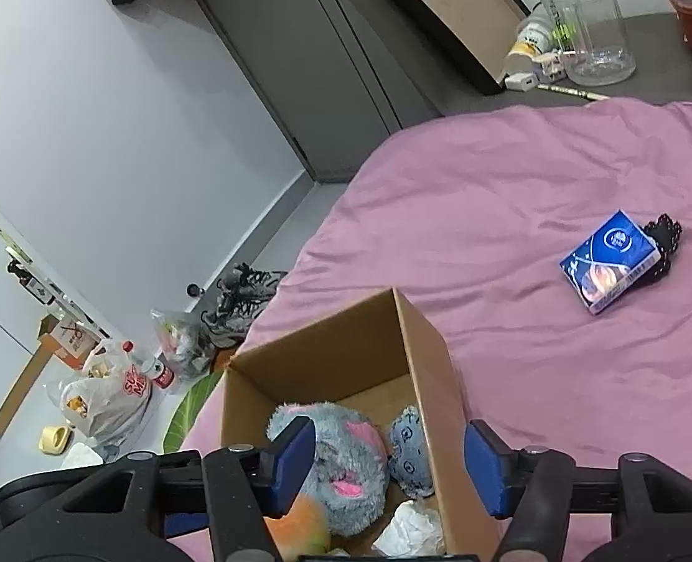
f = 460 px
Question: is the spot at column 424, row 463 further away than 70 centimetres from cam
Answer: No

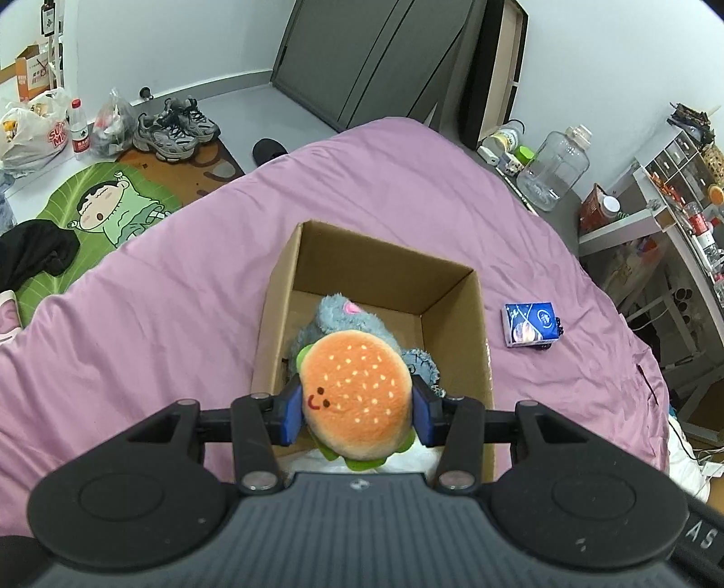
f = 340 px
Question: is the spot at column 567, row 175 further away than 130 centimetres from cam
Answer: No

